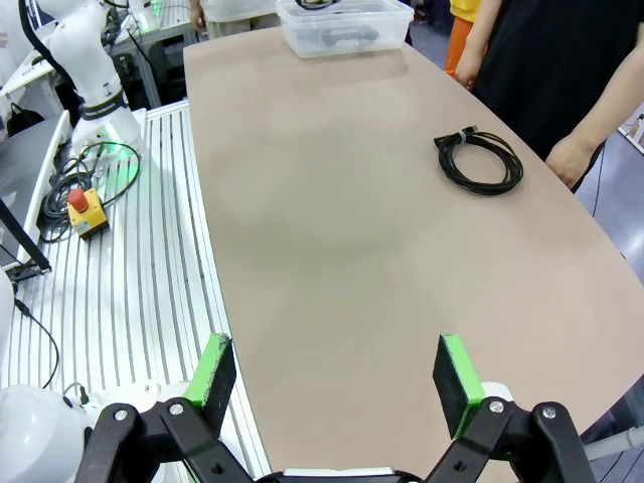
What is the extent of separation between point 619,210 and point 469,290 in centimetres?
217.9

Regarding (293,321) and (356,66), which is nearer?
(293,321)

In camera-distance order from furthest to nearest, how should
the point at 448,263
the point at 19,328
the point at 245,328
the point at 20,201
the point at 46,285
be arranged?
the point at 20,201 → the point at 46,285 → the point at 19,328 → the point at 448,263 → the point at 245,328

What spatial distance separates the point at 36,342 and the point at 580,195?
253.3cm

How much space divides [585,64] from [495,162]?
31.0cm

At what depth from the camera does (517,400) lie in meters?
0.341

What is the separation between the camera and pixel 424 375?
1.202ft

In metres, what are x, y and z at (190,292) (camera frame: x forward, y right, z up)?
(0.593, -0.229, -0.073)

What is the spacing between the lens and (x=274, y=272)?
0.447 m

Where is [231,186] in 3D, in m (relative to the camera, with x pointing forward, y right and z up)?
(0.538, -0.141, 0.097)

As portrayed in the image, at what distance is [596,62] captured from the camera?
495 millimetres

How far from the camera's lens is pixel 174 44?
2636mm

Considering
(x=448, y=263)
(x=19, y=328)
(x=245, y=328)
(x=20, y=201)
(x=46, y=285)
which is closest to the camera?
(x=245, y=328)

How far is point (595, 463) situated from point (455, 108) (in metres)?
1.394

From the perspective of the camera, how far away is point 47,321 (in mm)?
551

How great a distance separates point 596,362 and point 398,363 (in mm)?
272

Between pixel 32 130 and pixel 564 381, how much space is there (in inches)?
56.66

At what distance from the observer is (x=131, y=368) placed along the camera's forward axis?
0.508 meters

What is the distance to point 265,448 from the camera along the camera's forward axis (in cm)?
32.3

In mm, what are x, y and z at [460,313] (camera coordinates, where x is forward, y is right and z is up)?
(410, 164, -76)

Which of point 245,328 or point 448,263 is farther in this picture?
point 448,263

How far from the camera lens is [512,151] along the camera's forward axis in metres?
0.564
